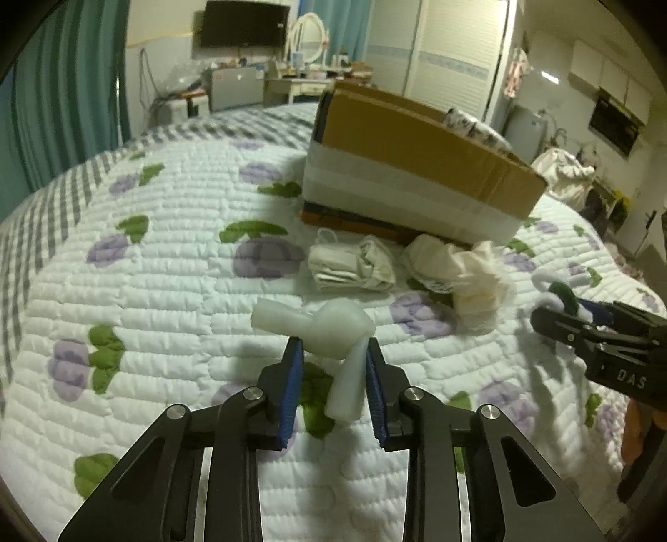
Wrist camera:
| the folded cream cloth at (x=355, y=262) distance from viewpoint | 160 mm |
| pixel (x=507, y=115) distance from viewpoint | 1876 mm |
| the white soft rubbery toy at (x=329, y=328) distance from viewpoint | 113 mm |
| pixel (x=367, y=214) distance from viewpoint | 196 mm |
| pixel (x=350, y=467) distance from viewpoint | 98 mm |
